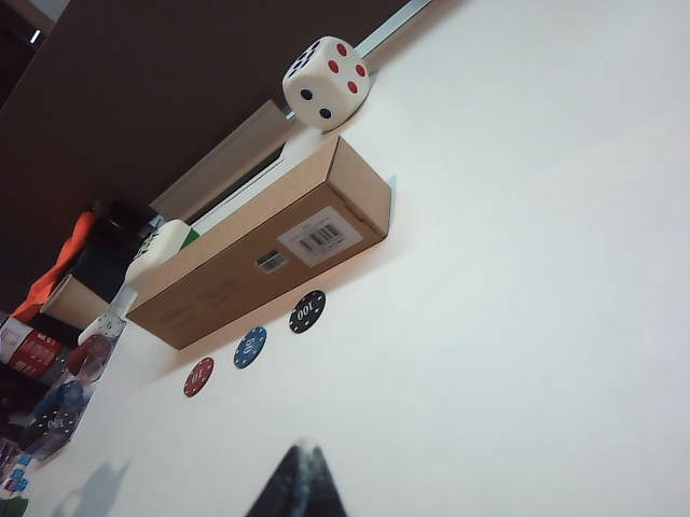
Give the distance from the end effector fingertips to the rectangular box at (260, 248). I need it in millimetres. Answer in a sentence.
Right now, the rectangular box at (260, 248) is 317 millimetres from the gripper tips.
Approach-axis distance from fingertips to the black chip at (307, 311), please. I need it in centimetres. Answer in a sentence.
The approach depth from the fingertips to the black chip at (307, 311) is about 24.2 centimetres.
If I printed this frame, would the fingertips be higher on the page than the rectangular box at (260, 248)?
No.
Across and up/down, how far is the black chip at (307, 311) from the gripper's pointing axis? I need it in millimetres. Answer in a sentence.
The in-plane displacement from the gripper axis to the black chip at (307, 311) amounts to 30 millimetres to the left and 156 millimetres down.
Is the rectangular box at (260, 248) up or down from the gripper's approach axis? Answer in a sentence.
In gripper coordinates, the vertical direction toward the rectangular box at (260, 248) is down.
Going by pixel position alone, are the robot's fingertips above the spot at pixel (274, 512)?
Yes.
